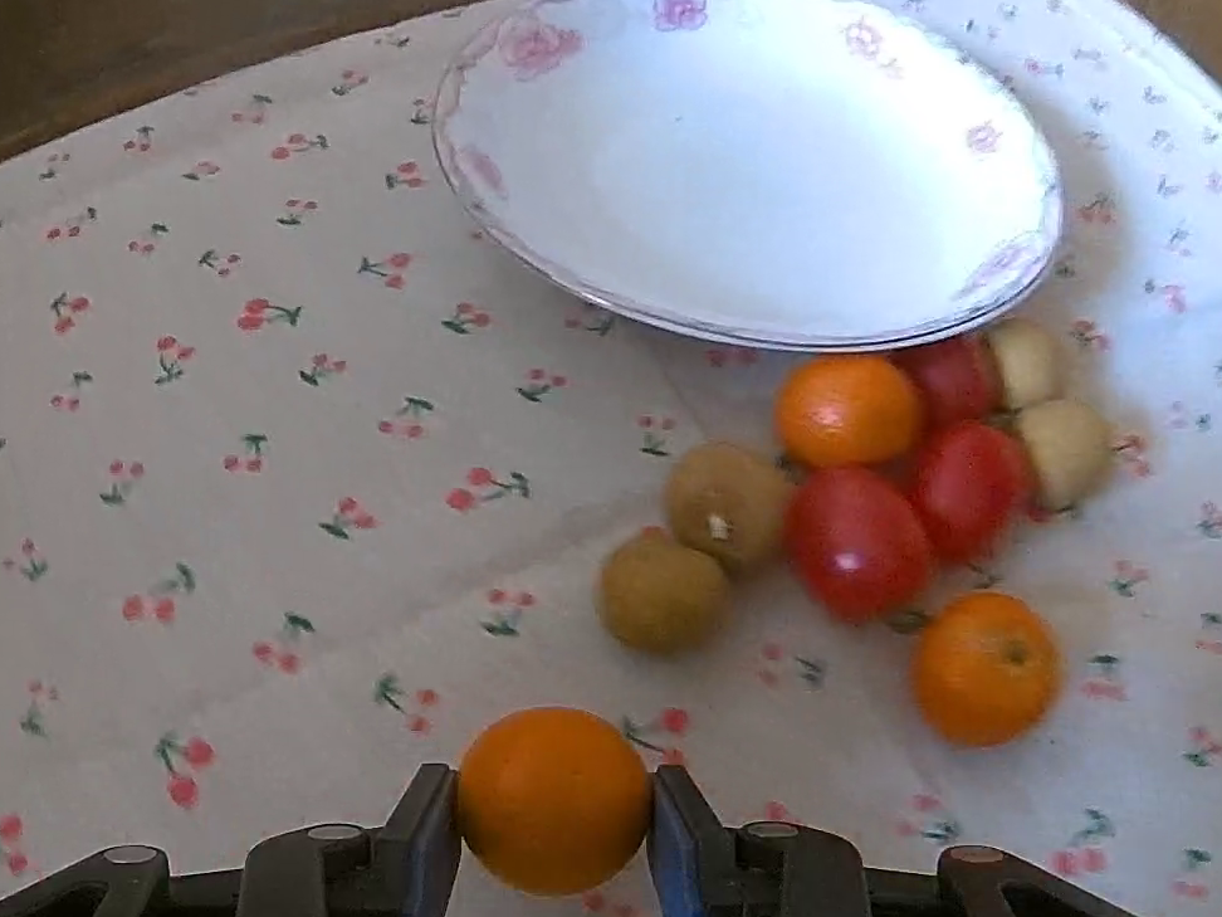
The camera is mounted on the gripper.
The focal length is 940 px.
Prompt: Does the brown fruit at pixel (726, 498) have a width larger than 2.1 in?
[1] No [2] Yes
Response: 1

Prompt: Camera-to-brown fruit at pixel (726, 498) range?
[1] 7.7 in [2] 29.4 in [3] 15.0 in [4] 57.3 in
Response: 1

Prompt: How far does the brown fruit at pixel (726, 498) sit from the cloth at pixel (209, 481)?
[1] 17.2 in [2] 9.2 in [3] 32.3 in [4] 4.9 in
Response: 4

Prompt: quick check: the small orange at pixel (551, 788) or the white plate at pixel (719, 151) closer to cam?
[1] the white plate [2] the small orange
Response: 2

